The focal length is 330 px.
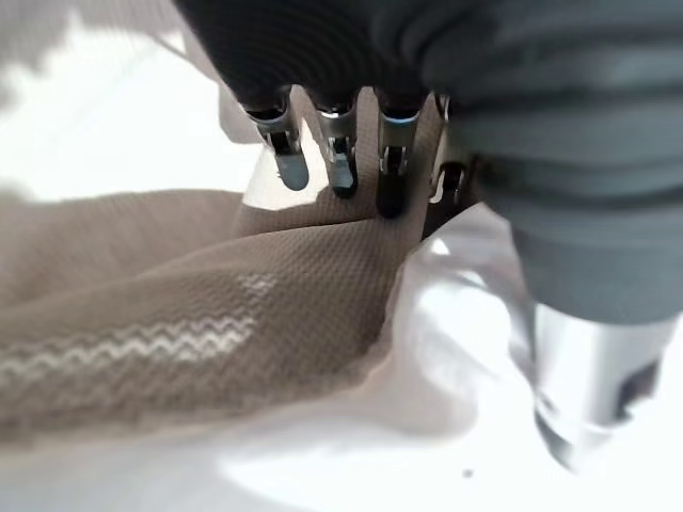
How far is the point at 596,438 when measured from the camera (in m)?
0.081

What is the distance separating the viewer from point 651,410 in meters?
0.088

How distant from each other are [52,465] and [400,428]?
91 mm

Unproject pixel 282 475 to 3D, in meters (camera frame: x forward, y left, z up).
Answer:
(0.087, 0.017, -0.052)

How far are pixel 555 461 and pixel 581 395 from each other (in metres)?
0.025

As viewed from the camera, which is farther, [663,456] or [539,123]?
[663,456]

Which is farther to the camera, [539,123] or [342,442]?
[342,442]

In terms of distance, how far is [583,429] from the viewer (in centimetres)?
8.0

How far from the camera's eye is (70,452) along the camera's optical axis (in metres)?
0.087

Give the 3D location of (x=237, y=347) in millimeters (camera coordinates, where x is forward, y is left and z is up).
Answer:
(105, 35, -23)

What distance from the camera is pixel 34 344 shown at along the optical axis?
9.5 centimetres

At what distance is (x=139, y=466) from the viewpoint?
3.45 inches

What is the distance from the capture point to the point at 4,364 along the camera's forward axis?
89 millimetres

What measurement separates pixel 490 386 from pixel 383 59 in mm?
78

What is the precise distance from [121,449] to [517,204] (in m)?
0.112

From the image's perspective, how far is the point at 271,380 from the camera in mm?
104
